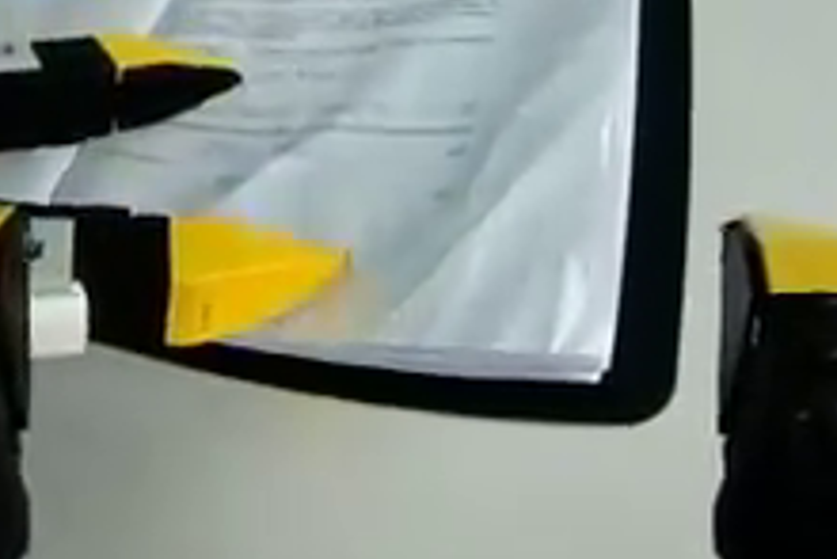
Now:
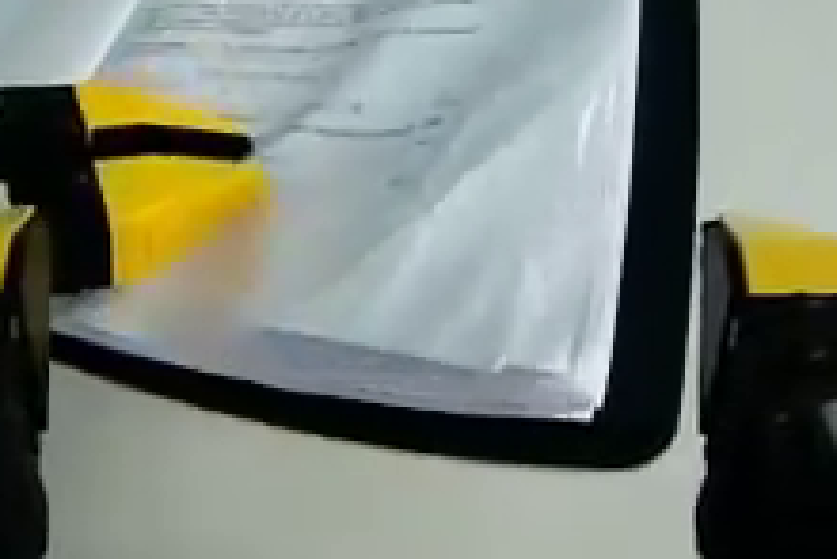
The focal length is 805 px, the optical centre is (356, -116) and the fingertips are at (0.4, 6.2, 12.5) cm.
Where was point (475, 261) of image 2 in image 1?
[501, 252]
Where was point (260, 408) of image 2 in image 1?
[292, 381]
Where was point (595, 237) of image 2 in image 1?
[609, 227]
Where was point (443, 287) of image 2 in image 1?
[471, 275]
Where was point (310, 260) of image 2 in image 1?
[340, 248]
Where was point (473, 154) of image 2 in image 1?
[492, 154]
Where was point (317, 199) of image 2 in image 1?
[346, 193]
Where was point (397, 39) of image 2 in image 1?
[417, 47]
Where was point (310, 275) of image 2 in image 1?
[341, 261]
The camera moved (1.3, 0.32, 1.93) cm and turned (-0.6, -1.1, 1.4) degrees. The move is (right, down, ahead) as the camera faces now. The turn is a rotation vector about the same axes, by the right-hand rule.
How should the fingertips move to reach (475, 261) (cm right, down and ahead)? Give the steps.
Match in image 1: (501, 252)
Lens distortion: too large to triangulate
Depth by eye ≈ 15.0 cm
Right of the camera ≈ 2.4 cm
Down from the camera ≈ 7.7 cm
Offset = (right, down, depth) - fingertips = (2.4, 7.7, 15.0) - (0.4, 6.2, 12.5) = (2.0, 1.5, 2.5) cm
Is that point where the fingertips would close? no
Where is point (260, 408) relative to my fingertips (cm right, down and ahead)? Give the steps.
Match in image 1: (292, 381)
Lens distortion: too large to triangulate
Depth by eye ≈ 15.2 cm
Right of the camera ≈ -2.1 cm
Down from the camera ≈ 11.8 cm
Offset = (right, down, depth) - fingertips = (-2.1, 11.8, 15.2) - (0.4, 6.2, 12.5) = (-2.5, 5.6, 2.7) cm
Is that point where the fingertips would close? no
